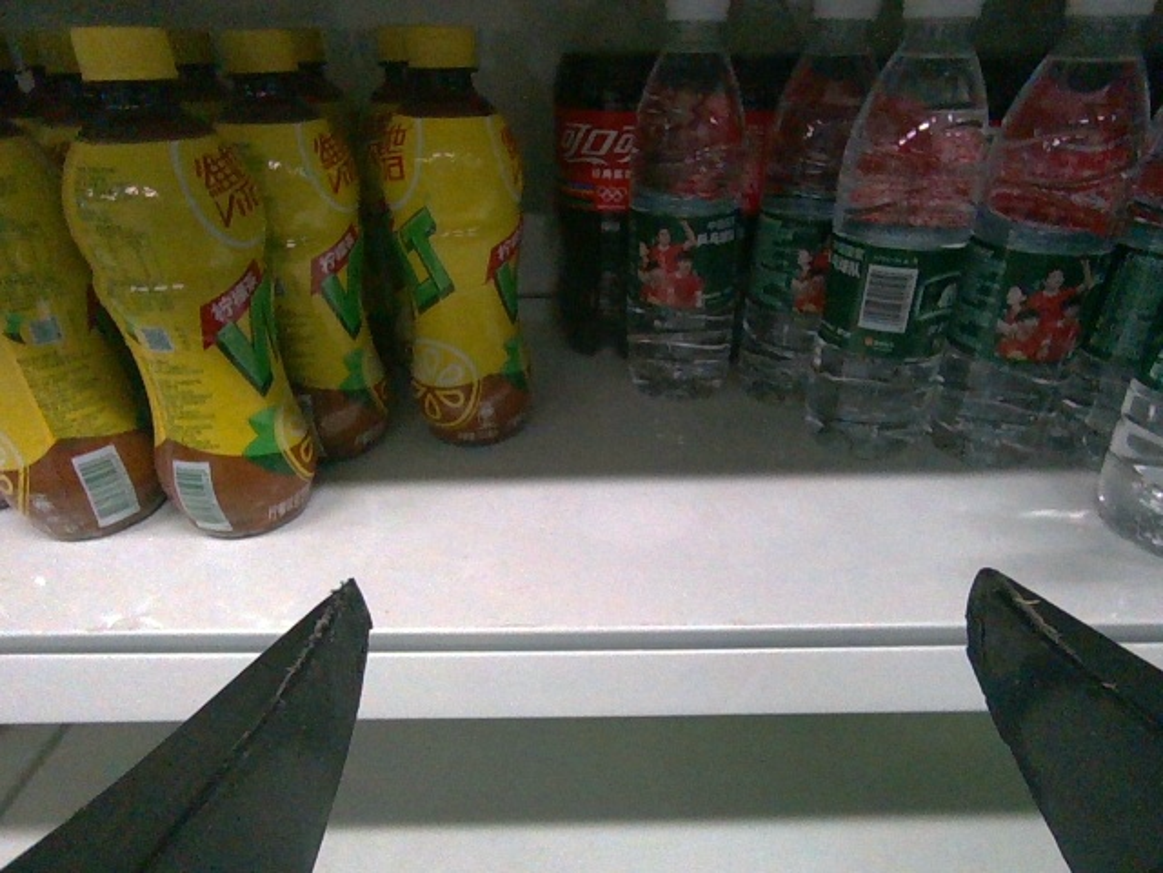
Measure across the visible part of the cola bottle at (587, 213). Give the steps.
Actual size ~ 18.7 cm
Edge pixels: (573, 348), (606, 52)
Apparent size = sqrt((606 - 573)**2 + (348 - 52)**2) = 298 px
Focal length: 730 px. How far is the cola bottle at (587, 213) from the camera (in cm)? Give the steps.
Distance from the camera = focal length * actual size / apparent size = 730 * 18.7 / 298 = 45.8 cm
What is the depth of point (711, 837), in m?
0.46
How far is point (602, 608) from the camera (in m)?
0.30
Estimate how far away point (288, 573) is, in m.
0.31
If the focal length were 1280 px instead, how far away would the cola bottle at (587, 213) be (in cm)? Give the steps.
Distance from the camera = focal length * actual size / apparent size = 1280 * 18.7 / 298 = 80.3 cm
